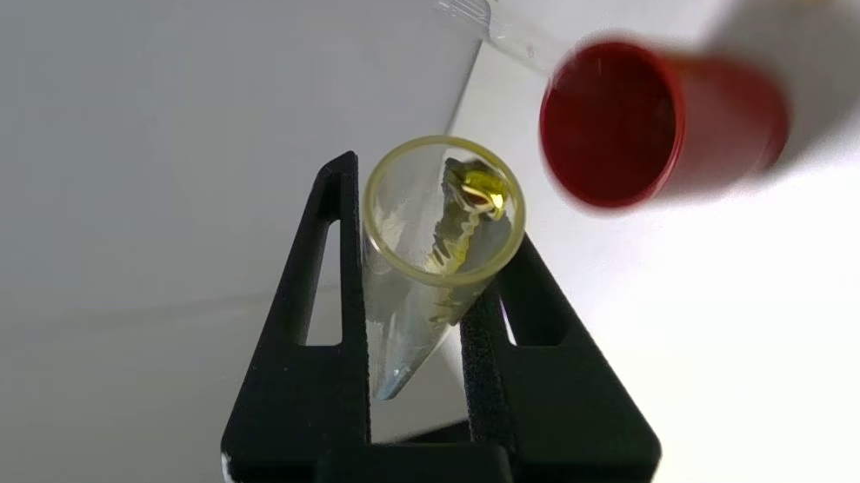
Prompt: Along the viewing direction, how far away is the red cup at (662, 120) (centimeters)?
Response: 31.8 cm

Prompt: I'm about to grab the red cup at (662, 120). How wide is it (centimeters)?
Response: 6.3 cm

